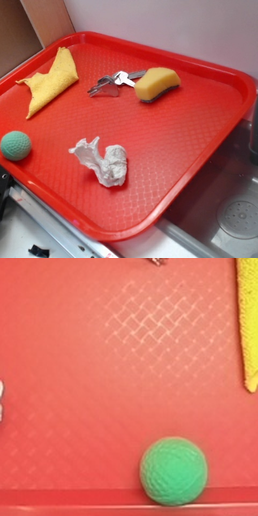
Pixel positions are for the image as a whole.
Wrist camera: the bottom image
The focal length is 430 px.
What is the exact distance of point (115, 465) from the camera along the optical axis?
31.4 centimetres

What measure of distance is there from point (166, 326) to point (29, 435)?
130 millimetres

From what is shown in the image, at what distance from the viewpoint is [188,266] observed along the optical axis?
328 mm

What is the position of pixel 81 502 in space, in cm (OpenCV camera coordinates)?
(-3.3, 8.0, 29.6)

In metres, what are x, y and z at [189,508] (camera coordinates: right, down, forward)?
(0.041, 0.083, 0.292)

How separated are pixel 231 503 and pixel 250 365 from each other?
10.1 cm

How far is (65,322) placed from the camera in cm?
32.6

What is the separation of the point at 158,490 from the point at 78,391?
0.094 metres

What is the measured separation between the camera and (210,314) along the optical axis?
0.325 m

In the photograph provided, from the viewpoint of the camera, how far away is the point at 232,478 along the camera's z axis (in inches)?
12.34

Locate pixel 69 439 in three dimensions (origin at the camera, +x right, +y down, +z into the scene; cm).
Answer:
(-4.4, 3.9, 31.7)

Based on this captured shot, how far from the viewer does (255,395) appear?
1.050ft

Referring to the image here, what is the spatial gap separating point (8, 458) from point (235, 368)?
0.181m

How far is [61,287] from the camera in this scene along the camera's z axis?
1.075 ft

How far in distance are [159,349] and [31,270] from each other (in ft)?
0.376

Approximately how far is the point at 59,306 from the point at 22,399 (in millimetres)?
75

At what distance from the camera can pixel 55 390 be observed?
0.321m

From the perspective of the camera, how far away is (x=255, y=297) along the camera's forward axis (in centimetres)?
31.8
